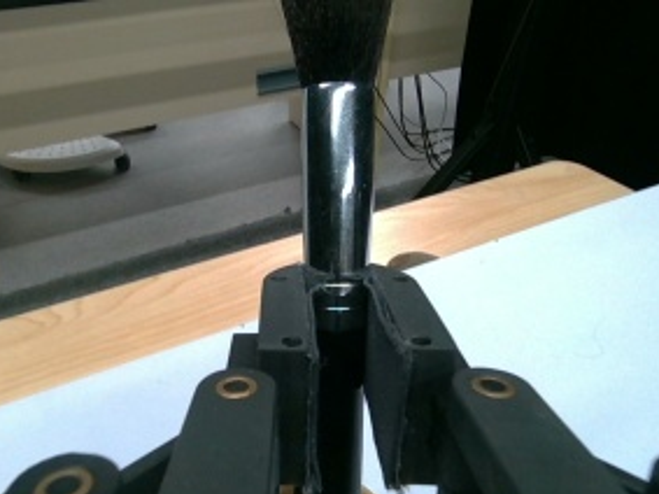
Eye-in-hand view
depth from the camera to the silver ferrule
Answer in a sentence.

Measured from the camera, the silver ferrule is 8.2 cm away.

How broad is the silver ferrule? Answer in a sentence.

To fit around the silver ferrule, the fingers should spread 1.1 cm.

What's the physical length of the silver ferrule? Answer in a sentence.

The real-world length of the silver ferrule comes to approximately 3.2 cm.

